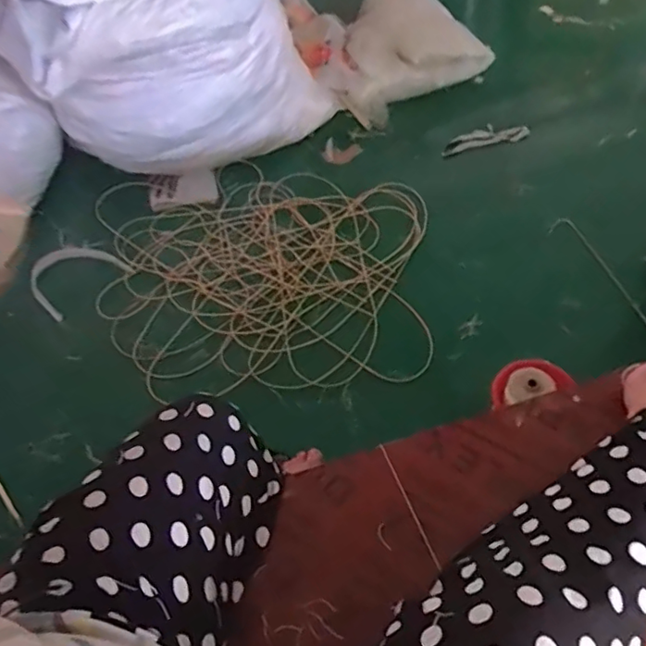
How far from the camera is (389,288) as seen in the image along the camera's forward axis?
65.77 inches

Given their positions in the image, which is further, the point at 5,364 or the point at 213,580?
the point at 5,364

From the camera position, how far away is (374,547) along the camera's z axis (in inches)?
23.40

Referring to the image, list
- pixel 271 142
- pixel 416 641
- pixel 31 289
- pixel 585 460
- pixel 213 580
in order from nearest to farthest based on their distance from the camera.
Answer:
pixel 416 641
pixel 213 580
pixel 585 460
pixel 31 289
pixel 271 142

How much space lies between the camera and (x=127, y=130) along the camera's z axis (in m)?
1.943

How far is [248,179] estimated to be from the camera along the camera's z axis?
2.056 meters

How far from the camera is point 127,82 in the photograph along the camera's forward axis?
1.772 meters

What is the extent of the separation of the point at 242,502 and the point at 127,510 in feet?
0.377

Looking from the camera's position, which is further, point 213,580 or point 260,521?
point 260,521

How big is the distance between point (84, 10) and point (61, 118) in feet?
1.517

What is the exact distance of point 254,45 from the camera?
174.6 cm

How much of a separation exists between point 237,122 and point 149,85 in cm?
30.9

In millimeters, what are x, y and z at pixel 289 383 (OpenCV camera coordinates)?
(-88, 158, 1501)

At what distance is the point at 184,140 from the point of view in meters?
1.984

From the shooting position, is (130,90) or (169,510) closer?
(169,510)

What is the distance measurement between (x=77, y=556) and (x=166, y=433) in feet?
0.455

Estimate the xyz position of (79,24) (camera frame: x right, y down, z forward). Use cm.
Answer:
(-65.6, -80.2, 154.7)

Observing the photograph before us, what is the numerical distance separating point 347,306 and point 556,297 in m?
0.582

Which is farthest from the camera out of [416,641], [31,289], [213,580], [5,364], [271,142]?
[271,142]

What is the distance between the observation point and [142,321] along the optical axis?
165.6 centimetres

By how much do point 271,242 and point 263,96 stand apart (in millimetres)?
518

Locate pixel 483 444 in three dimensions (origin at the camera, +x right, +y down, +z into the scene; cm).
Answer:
(17.9, 13.6, 64.1)

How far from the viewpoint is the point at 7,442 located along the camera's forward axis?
1.376 m
